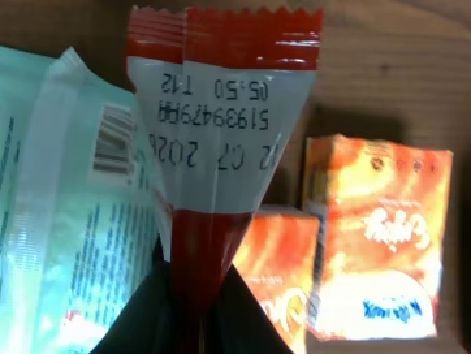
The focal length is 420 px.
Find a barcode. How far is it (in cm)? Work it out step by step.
Location: (113, 142)
Opposite edges: (111, 175), (122, 108)
Span in the image = sqrt((122 - 111)^2 + (175 - 108)^2) = 68 px
Real span: about 2.3 cm
Depth = focal length * real span / span in the image = 420 * 2.3 / 68 = 14.2 cm
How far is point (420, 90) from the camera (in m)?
0.197
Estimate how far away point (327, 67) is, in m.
0.185
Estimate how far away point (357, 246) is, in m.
0.154
